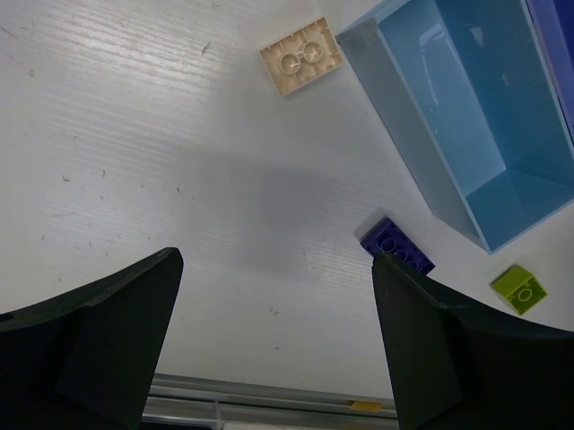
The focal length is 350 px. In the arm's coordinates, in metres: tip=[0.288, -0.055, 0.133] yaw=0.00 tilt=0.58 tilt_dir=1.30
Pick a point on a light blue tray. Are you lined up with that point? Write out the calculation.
Light blue tray: pixel (453, 73)
Spot straight below the gripper: (251, 189)
Gap right in the picture ≈ 0.148 m
Gap up in the picture ≈ 0.082 m
Picture right, in the arm's axes = (cos(yaw), sin(yaw)) = (cos(0.00), sin(0.00)) = (1.000, 0.000)
Picture up, in the arm's axes = (-sin(yaw), cos(yaw)) = (0.000, 1.000)
Move = gap right · picture right + gap up · picture up = 0.148 · (1.000, 0.000) + 0.082 · (0.000, 1.000) = (0.148, 0.082) m
New position = tip + move = (0.288, -0.055) + (0.148, 0.082) = (0.436, 0.027) m
Distance to move = √(0.148² + 0.082²) = 0.169 m
Lined up (within 0.02 m)? 0.169 ≥ 0.02, so no
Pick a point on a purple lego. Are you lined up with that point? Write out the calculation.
Purple lego: pixel (386, 237)
Spot straight below the gripper: (251, 189)
Gap right in the picture ≈ 0.106 m
Gap up in the picture ≈ -0.042 m
Picture right, in the arm's axes = (cos(yaw), sin(yaw)) = (cos(0.00), sin(0.00)) = (1.000, 0.000)
Picture up, in the arm's axes = (-sin(yaw), cos(yaw)) = (0.000, 1.000)
Move = gap right · picture right + gap up · picture up = 0.106 · (1.000, 0.000) + (-0.042) · (0.000, 1.000) = (0.106, -0.042) m
New position = tip + move = (0.288, -0.055) + (0.106, -0.042) = (0.394, -0.097) m
Distance to move = √(0.106² + (-0.042)²) = 0.114 m
Lined up (within 0.02 m)? 0.114 ≥ 0.02, so no
